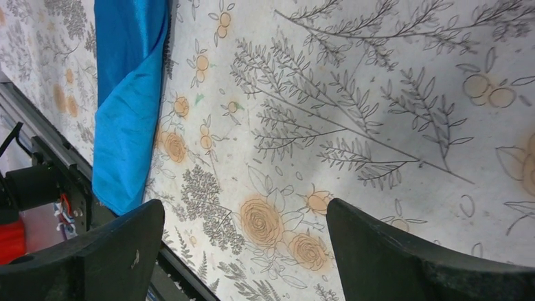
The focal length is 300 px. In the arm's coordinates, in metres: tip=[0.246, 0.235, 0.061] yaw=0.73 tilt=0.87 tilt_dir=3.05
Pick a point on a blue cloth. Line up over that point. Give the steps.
Blue cloth: at (131, 20)
Spot straight below the gripper: (302, 177)
Gap right in the image: about -0.143 m
Gap up in the image: about 0.107 m
Image right, in the arm's axes = (cos(yaw), sin(yaw)) = (cos(0.73), sin(0.73)) = (0.745, 0.667)
Image up, in the arm's axes = (-sin(yaw), cos(yaw)) = (-0.667, 0.745)
Move = gap right * image right + gap up * image up = -0.143 * (0.745, 0.667) + 0.107 * (-0.667, 0.745) = (-0.178, -0.016) m
Target = tip + move = (0.246, 0.235) + (-0.178, -0.016) = (0.068, 0.219) m
Distance to move = sqrt((-0.178)^2 + (-0.016)^2) = 0.179 m
Already lined up (within 0.02 m)? 0.179 >= 0.02, so no
